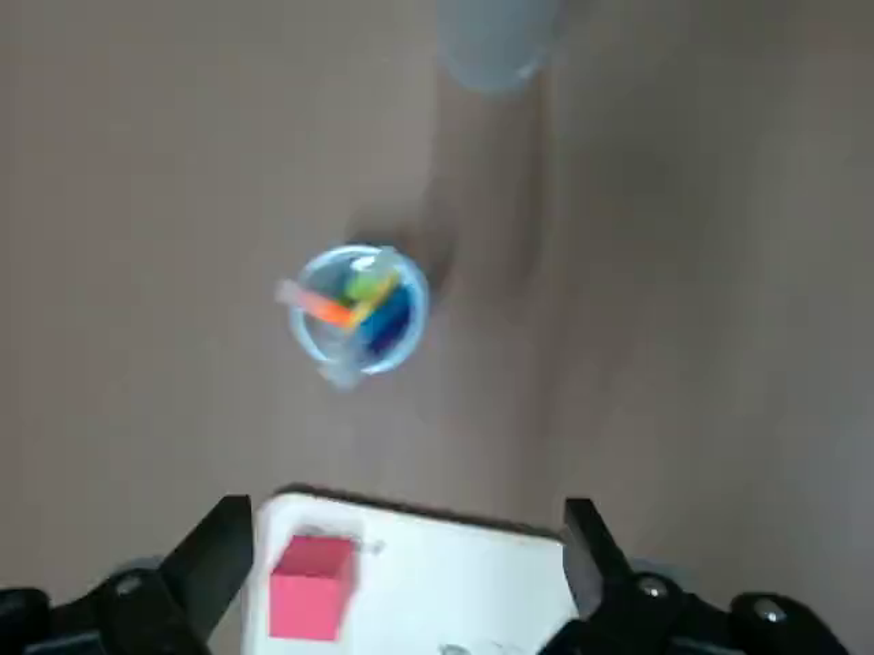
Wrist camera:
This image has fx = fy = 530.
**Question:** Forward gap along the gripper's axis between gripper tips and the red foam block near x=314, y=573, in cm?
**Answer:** The red foam block near x=314, y=573: 26.4 centimeters.

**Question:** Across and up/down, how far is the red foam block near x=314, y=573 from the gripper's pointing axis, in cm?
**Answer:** Shift 10.1 centimeters left and 18.5 centimeters down.

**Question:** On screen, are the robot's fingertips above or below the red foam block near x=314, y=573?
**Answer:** The robot's fingertips appear above the red foam block near x=314, y=573 in the photo.

